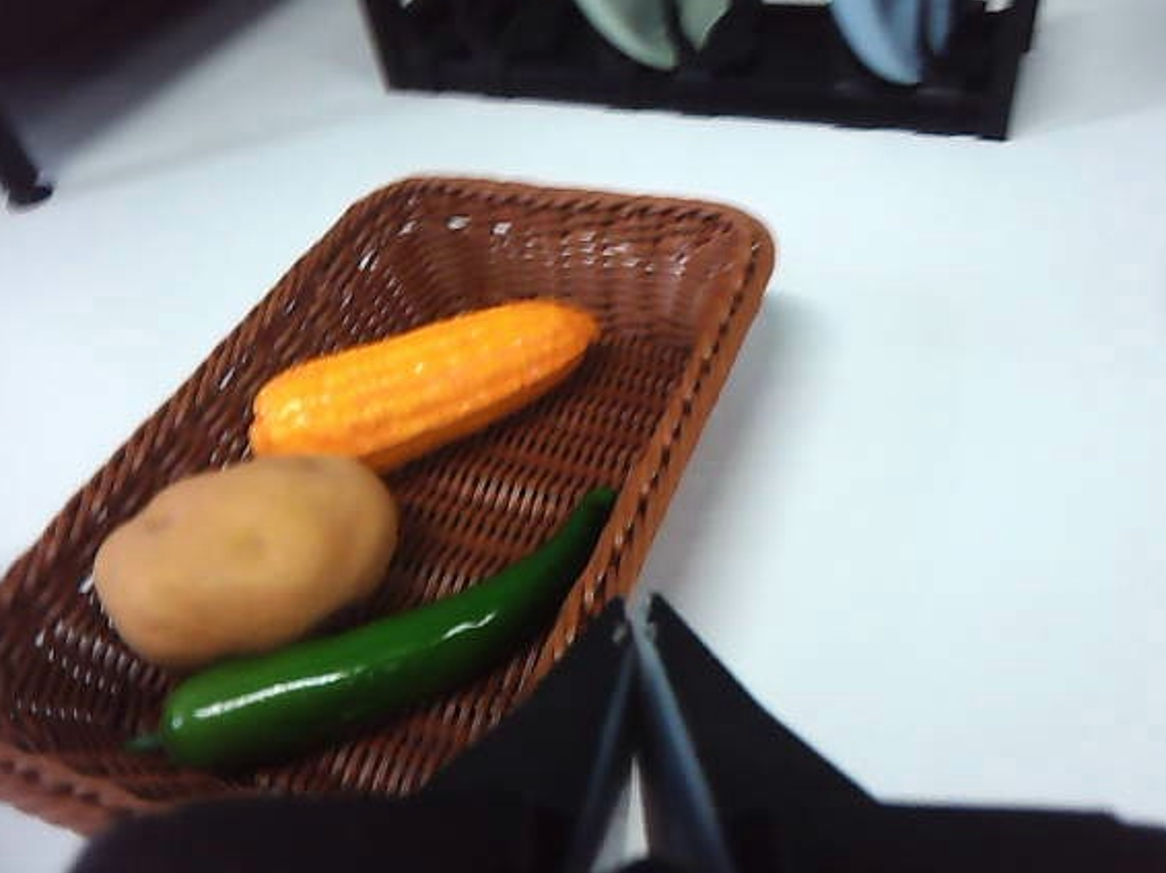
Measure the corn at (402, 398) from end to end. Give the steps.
Real span ≈ 13.8 cm
Edge pixels: (251, 445), (594, 341)
Span in the image = √((594 - 251)² + (445 - 341)²) = 358 px
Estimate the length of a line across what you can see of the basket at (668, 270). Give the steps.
Real span ≈ 30.2 cm
Edge pixels: (77, 829), (678, 201)
Span in the image = √((678 - 77)² + (829 - 201)²) = 869 px
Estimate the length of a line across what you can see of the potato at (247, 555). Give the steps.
Real span ≈ 6.0 cm
Edge pixels: (225, 470), (272, 647)
Span in the image = √((272 - 225)² + (647 - 470)²) = 183 px
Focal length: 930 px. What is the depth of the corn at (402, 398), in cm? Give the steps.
Distance = focal length · real span / span in the image = 930 · 13.8 / 358 = 35.8 cm
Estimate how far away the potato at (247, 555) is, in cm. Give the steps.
Distance = focal length · real span / span in the image = 930 · 6.0 / 183 = 30.5 cm
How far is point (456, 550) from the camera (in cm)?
35.2
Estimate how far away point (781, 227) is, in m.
0.494
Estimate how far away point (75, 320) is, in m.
0.513
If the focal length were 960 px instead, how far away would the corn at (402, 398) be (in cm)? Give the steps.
Distance = focal length · real span / span in the image = 960 · 13.8 / 358 = 37.0 cm
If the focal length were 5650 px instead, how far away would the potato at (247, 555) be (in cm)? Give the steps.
Distance = focal length · real span / span in the image = 5650 · 6.0 / 183 = 185.2 cm
